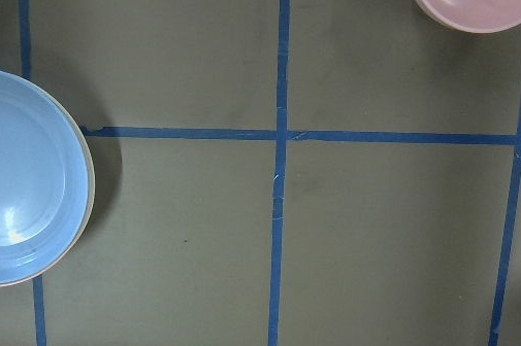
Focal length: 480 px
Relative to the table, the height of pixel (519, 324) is 0.0 cm.
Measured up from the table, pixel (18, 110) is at 1.6 cm.
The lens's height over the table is 47.5 cm.
